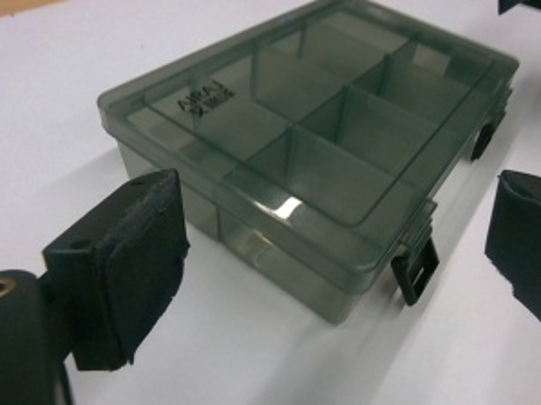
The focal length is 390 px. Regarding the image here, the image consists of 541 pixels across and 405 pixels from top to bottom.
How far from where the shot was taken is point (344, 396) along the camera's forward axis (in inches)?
5.46

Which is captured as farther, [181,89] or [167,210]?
[181,89]

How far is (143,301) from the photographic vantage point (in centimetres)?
8.1

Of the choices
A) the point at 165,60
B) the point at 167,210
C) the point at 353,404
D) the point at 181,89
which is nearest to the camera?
the point at 167,210

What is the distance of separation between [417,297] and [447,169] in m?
0.06

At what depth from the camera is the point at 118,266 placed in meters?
0.07

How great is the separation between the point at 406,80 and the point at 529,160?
97 millimetres

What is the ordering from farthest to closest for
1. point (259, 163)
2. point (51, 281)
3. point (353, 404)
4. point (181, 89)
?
1. point (181, 89)
2. point (259, 163)
3. point (353, 404)
4. point (51, 281)

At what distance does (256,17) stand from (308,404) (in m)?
0.31

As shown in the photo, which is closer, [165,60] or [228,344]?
[228,344]

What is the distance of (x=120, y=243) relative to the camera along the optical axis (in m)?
0.07

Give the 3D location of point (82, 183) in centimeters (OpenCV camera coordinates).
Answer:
(-9.2, -0.9, 20.4)

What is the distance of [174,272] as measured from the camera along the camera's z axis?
0.310ft

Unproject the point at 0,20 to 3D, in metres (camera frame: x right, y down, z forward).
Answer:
(-0.193, -0.131, 0.306)

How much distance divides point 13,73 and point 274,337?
0.24 meters

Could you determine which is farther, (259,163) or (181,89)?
(181,89)

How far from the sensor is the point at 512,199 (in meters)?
0.08

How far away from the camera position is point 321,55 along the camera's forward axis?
0.26 meters

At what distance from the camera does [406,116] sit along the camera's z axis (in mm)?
188

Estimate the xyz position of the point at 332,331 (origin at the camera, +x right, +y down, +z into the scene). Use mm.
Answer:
(25, 52, 155)

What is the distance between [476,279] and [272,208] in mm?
108

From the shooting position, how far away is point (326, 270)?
0.424 feet

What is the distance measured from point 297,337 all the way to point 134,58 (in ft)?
0.74
